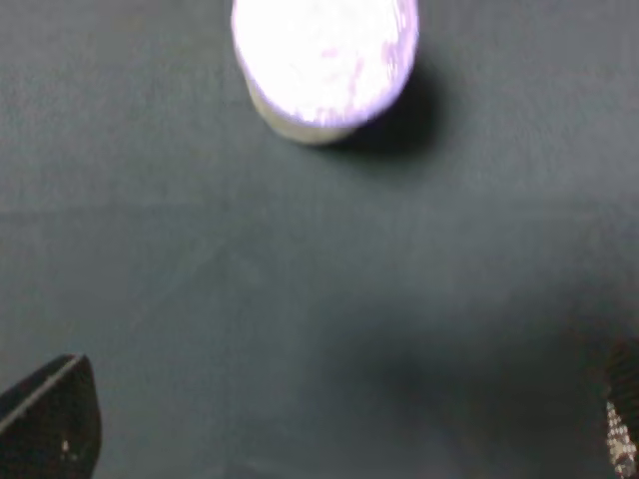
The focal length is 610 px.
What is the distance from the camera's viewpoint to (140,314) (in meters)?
0.331

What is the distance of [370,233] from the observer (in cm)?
33.4

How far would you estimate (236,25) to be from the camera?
205mm

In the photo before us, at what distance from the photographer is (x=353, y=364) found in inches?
13.46

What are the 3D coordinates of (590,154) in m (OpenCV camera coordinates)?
(0.150, -0.046, 0.338)

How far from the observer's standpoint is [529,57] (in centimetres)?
33.0

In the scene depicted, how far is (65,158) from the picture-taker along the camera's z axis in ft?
1.050

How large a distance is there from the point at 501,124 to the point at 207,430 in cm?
23.4

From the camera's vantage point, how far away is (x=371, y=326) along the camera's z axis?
13.39 inches

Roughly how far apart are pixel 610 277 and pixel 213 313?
224mm

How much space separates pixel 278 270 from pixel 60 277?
0.379 ft

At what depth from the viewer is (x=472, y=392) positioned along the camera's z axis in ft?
1.142

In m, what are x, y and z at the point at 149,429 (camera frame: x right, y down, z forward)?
(-0.094, 0.106, 0.338)

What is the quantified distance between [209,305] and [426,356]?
12.5 cm

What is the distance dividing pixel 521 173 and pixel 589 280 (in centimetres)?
7.3

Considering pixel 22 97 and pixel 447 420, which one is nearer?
pixel 22 97

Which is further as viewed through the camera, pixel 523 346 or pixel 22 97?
pixel 523 346

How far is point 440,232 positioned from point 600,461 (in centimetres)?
16.6

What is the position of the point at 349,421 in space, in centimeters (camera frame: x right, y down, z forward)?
(1.7, 10.5, 34.5)

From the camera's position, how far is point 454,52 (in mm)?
327
